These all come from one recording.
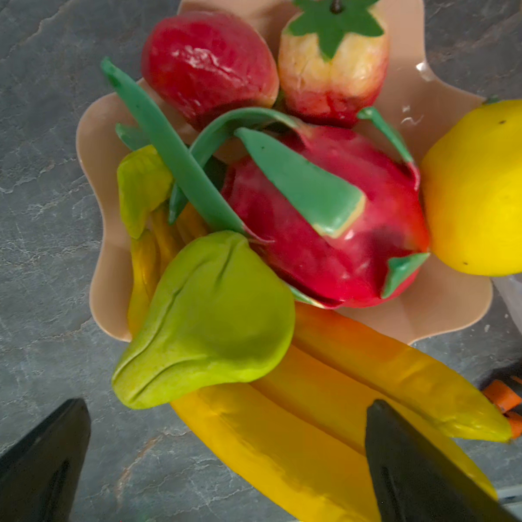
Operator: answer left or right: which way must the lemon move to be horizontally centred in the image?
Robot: Left.
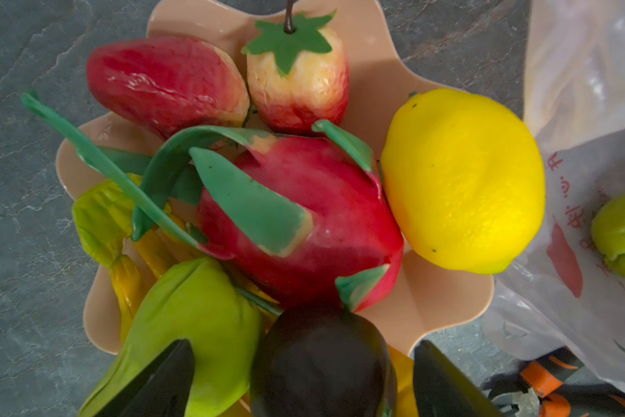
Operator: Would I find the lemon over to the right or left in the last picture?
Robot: Right.
